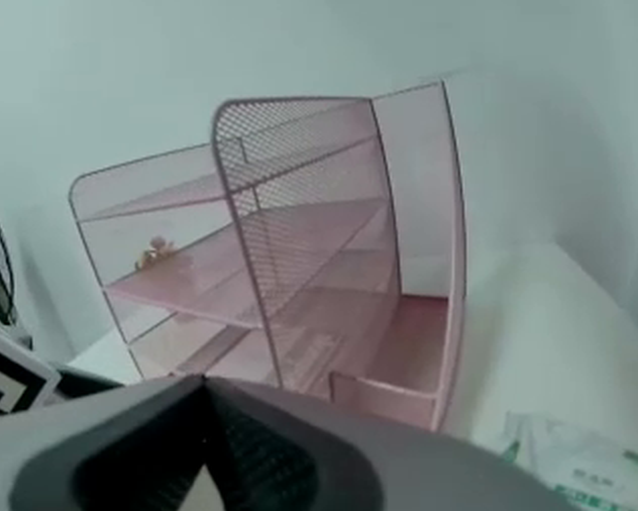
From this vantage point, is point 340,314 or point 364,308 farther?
point 364,308

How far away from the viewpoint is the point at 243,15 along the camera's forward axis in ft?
1.509

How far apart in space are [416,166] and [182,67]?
49.6cm

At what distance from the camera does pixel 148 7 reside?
1.523 ft

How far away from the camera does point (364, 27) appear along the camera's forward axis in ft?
1.461

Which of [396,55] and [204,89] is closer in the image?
[396,55]

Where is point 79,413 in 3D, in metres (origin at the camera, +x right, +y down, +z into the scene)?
(-0.061, 0.046, 0.061)

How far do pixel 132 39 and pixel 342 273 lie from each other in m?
0.695

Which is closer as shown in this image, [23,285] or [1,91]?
[1,91]

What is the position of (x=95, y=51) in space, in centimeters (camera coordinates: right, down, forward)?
(-51.9, -51.9, 52.0)

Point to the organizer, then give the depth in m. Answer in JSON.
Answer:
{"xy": [287, 243], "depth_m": 0.192}

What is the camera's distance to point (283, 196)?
7.38 inches

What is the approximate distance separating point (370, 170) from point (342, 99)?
93 mm

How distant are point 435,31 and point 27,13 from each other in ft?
3.684

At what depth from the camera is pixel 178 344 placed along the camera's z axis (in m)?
0.368

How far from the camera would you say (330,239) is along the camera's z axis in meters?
0.249

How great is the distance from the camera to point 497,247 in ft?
1.772

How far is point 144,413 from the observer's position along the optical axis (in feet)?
0.231
